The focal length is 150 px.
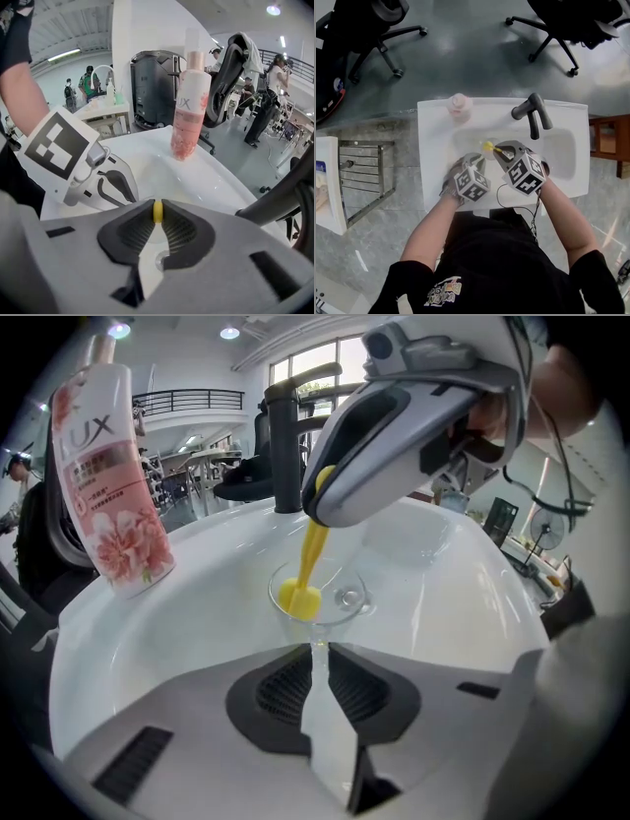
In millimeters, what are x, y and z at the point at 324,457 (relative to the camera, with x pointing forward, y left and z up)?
(77, -4, 67)

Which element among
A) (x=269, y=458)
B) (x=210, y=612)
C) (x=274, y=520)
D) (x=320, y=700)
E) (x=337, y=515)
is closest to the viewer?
(x=337, y=515)

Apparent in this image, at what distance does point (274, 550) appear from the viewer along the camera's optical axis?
15.3cm

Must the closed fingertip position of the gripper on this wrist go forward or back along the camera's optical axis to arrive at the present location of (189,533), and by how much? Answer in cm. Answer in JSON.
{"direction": "forward", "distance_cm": 3.5}

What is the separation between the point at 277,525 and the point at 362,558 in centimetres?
19.8

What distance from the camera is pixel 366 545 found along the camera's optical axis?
1.078 feet

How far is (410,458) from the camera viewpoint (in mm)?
47

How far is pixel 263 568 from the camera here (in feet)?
0.449

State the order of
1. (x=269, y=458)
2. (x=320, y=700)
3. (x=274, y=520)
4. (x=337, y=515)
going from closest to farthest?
(x=337, y=515)
(x=320, y=700)
(x=274, y=520)
(x=269, y=458)

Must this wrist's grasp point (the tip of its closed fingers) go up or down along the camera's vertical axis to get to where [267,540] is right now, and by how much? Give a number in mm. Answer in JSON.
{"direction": "up", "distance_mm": 84}

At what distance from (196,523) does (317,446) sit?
0.175 meters

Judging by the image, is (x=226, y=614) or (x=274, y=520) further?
(x=274, y=520)

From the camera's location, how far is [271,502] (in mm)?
240

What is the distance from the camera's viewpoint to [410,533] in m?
0.326

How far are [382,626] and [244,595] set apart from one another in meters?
0.187

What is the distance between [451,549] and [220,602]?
413 mm

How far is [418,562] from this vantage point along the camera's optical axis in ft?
0.970

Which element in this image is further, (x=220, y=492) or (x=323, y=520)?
(x=220, y=492)

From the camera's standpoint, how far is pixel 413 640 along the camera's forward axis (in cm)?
17.8

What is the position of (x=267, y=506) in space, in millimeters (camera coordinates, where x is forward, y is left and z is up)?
(228, 82, 102)

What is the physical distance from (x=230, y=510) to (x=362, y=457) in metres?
0.211

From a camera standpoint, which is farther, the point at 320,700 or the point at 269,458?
the point at 269,458

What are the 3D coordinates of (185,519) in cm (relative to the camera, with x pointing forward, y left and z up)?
(165.5, 189.4, 70.3)

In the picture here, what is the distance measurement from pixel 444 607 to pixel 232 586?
311 millimetres

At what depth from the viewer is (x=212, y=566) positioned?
113mm

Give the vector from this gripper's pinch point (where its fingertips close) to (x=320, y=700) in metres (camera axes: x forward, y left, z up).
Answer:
(0.013, 0.004, -0.084)

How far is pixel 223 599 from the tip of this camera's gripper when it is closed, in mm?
86
